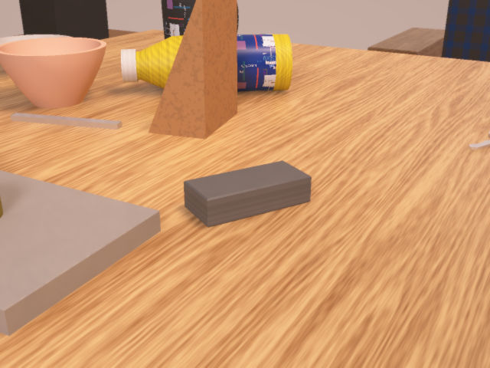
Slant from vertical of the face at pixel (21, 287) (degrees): 90
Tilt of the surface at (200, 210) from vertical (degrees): 0
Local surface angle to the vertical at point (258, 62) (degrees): 12
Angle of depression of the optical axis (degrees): 23
